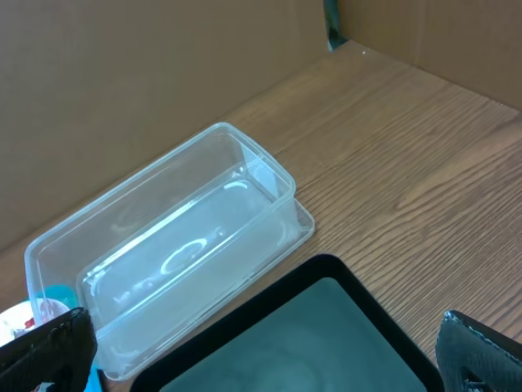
1. Give me the depth of the black tray at (299, 342).
0.400 m
2. Tell me whether the black tray at (299, 342) sits left of the fingers.
no
3. image from the wrist: is it up or down to get on the black tray at (299, 342)
down
